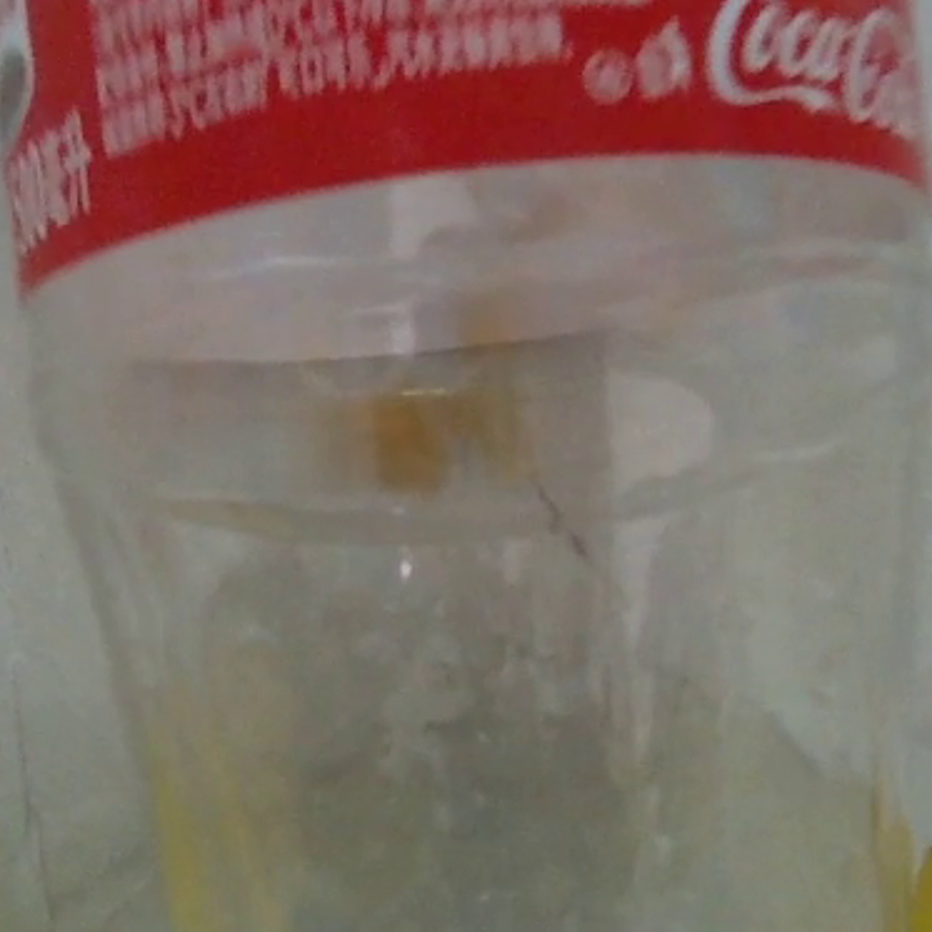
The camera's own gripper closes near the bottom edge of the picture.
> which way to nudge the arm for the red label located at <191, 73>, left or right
left
